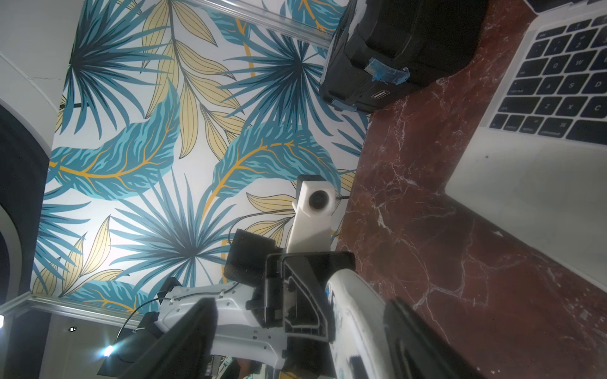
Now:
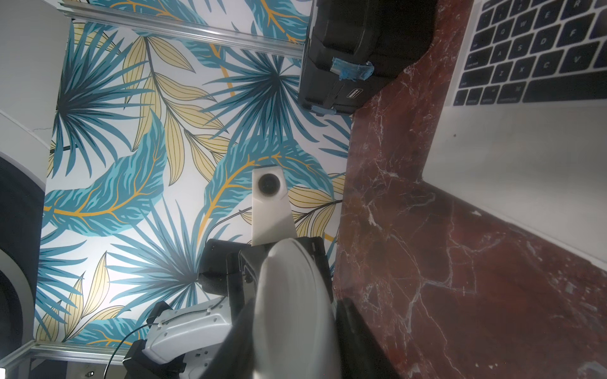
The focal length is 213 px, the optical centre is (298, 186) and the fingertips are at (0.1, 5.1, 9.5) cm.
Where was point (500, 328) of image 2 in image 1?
[508, 340]
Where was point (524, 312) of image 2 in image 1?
[535, 329]
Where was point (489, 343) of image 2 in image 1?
[494, 351]
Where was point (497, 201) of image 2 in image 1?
[523, 226]
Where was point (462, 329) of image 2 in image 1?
[467, 336]
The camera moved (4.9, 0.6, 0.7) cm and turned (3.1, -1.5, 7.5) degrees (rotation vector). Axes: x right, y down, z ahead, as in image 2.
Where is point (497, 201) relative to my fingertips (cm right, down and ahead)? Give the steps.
In image 1: (523, 226)
Lens distortion: small
With the camera's turn undone = (523, 226) rotated by (-3.1, 1.5, -7.5) degrees = (541, 208)
Parallax in x = 541 - 497 = 44 px
Pixels from centre = 541 - 298 = 243 px
Depth = (focal length * move right - pixels from centre * move ahead) / parallax = (213 * 4.9 - 243 * 0.7) / 44 = (1043.7 - 170.1) / 44 = 873.6 / 44 = 19.9 cm
Right of the camera = (x - centre x) * depth / focal length = (497 - 298) * 19.9 / 213 = 18.6 cm
Down from the camera = (y - centre y) * depth / focal length = (201 - 186) * 19.9 / 213 = 1.4 cm
Offset = (right, down, depth) - fingertips = (18.6, 1.4, 19.9) - (0.1, 5.1, 9.5) = (18.5, -3.7, 10.4) cm
Between the fingers? no
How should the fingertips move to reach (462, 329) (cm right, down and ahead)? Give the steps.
In image 1: (467, 336)
Lens distortion: small
With the camera's turn undone = (467, 336) rotated by (-3.1, 1.5, -7.5) degrees = (503, 332)
Parallax in x = 503 - 462 = 41 px
Pixels from centre = 503 - 298 = 205 px
Depth = (focal length * move right - pixels from centre * move ahead) / parallax = (213 * 4.9 - 205 * 0.7) / 41 = (1043.7 - 143.5) / 41 = 900.2 / 41 = 22.0 cm
Right of the camera: about 17.0 cm
Down from the camera: about 13.9 cm
Offset = (right, down, depth) - fingertips = (17.0, 13.9, 22.0) - (0.1, 5.1, 9.5) = (16.9, 8.8, 12.5) cm
Between the fingers? no
